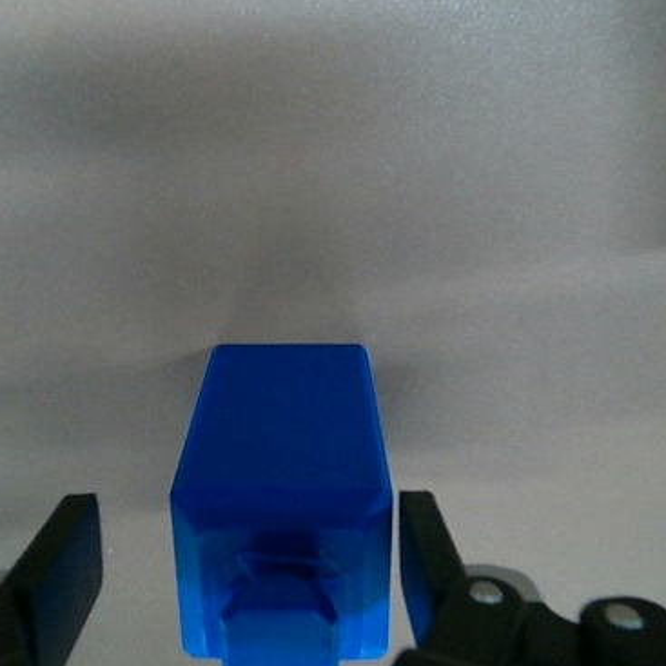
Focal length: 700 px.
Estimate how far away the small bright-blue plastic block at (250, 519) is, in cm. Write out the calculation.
True size: about 4.2 cm
Edges: (173, 519), (391, 519)
Apparent size = 391 - 173 = 218 px
Distance = focal length * true size / apparent size = 700 * 4.2 / 218 = 13.5 cm
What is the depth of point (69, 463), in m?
0.210
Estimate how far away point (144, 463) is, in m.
0.209
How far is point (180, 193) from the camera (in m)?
0.187
